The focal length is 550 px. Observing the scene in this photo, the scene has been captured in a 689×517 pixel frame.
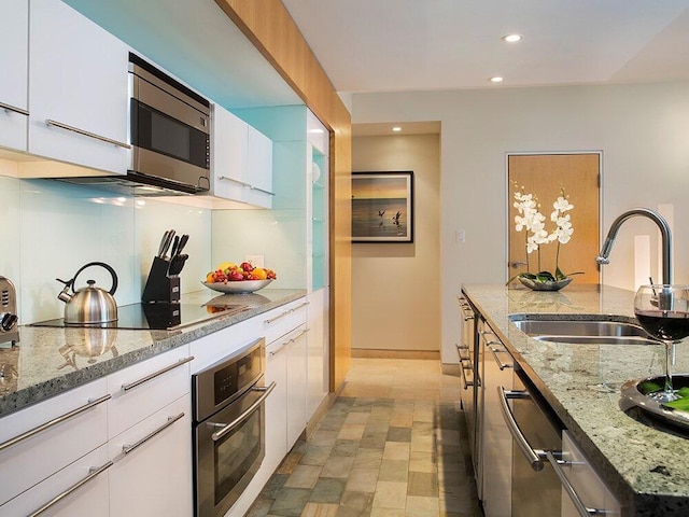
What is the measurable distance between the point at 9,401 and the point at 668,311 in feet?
3.71

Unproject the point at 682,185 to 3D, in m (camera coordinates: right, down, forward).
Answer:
(2.90, -0.62, 4.75)

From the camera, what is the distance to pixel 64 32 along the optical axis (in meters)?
1.53

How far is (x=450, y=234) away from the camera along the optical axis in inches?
197

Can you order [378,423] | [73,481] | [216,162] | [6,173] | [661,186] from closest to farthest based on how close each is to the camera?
1. [73,481]
2. [6,173]
3. [216,162]
4. [378,423]
5. [661,186]

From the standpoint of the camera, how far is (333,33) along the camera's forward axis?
3053 millimetres

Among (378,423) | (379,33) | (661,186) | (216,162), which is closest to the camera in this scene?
(216,162)

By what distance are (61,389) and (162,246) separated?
4.71 ft

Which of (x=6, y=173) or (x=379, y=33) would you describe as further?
(x=379, y=33)

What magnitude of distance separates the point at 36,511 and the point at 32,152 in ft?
2.85

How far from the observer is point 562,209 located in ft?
9.65

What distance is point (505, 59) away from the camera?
137 inches

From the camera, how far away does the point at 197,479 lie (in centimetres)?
174

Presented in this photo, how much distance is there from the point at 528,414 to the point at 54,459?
0.99 m

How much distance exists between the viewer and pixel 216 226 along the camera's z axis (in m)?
3.41

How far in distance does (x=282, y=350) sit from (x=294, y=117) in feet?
4.80

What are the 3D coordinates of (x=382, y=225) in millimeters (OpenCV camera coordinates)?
(387, -333, 5605)

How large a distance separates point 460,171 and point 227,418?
3610mm

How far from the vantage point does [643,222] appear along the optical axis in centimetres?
481

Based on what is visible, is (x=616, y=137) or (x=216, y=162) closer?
(x=216, y=162)

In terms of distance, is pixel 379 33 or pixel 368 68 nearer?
pixel 379 33

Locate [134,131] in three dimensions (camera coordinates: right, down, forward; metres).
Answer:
(-0.71, -0.43, 1.88)

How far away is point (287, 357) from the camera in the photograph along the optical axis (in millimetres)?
2818
